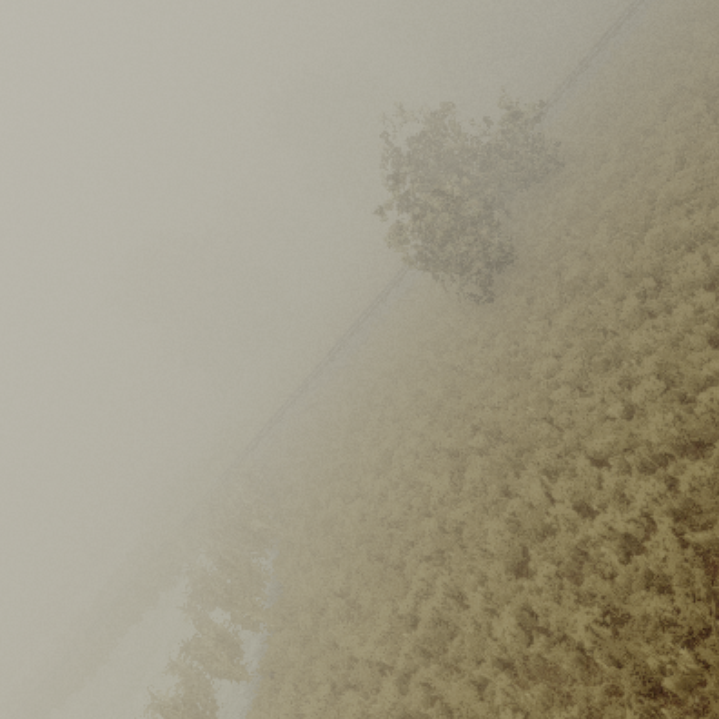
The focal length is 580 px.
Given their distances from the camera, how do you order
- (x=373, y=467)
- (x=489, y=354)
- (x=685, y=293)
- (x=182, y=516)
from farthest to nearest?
1. (x=182, y=516)
2. (x=373, y=467)
3. (x=489, y=354)
4. (x=685, y=293)

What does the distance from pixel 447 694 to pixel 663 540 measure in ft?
14.7

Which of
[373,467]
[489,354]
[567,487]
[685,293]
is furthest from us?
[373,467]

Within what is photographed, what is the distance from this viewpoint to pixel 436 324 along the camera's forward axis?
25394mm

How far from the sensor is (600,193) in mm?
19944

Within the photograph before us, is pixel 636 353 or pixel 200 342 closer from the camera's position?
pixel 636 353

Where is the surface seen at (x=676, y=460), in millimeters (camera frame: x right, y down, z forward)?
(5294, 1684, 10034)

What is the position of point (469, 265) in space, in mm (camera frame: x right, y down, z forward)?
(3696, -3201, 19947)

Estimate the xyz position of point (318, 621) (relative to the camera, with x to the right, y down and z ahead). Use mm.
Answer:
(-1112, 6911, 15386)

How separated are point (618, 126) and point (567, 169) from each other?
90.9 inches

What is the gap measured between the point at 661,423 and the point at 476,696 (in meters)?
5.54

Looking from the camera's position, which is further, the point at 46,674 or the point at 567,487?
the point at 46,674

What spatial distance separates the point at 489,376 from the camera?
681 inches

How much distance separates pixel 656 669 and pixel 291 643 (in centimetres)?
1024

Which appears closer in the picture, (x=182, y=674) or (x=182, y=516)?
(x=182, y=674)

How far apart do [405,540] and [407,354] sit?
10.5m

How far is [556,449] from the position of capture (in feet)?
39.8

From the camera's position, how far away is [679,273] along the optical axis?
41.2 feet

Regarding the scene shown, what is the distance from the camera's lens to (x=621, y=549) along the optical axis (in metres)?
9.53
